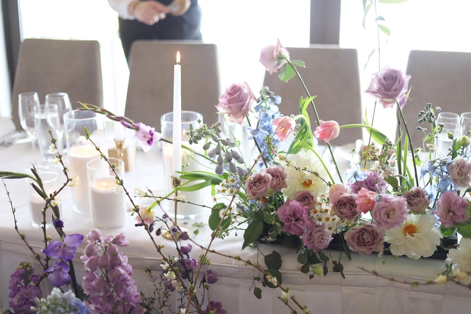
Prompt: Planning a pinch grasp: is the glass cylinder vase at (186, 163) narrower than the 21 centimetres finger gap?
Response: yep

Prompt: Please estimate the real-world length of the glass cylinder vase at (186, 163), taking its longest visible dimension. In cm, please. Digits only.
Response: 27.5

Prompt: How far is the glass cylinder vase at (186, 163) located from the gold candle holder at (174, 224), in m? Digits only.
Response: 0.297

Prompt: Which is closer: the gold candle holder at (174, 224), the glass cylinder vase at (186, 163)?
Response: gold candle holder

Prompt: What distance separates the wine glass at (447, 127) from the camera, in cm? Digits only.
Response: 186.6

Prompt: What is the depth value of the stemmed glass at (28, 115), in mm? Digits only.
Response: 2087

